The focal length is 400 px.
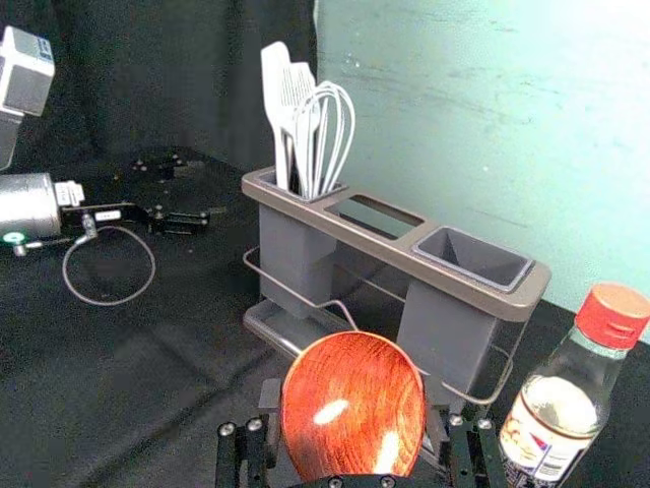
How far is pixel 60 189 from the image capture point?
0.359 m

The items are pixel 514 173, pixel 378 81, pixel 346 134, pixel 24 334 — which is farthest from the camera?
pixel 346 134

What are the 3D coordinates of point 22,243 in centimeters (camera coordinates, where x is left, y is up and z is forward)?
(27.2, 0.1, 35.7)

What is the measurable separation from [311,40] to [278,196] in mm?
694

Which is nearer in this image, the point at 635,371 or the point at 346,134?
the point at 635,371

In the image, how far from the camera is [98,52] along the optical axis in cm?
68.9

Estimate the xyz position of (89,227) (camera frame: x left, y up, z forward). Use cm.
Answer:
(21.2, 1.6, 35.9)

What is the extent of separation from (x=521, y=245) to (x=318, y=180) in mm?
599

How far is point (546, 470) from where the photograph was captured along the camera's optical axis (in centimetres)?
25.3

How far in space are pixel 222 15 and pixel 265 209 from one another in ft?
2.041

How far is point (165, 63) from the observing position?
2.497 feet

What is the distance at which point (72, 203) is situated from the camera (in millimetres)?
358

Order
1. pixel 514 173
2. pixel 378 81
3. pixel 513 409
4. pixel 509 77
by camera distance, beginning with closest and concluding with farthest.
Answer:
pixel 513 409 → pixel 509 77 → pixel 514 173 → pixel 378 81

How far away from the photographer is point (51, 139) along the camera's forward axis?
2.329 feet

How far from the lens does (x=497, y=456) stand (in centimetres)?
12.4

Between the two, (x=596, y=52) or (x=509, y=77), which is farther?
(x=509, y=77)

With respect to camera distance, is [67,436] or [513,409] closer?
[513,409]

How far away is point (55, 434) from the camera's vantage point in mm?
306

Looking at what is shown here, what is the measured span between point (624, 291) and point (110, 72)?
2.677ft

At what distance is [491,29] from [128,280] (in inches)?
26.90

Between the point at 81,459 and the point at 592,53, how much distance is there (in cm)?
79.9

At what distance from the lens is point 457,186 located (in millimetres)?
816

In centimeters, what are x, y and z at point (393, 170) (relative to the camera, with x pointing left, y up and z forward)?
(-15.5, 16.7, 89.7)
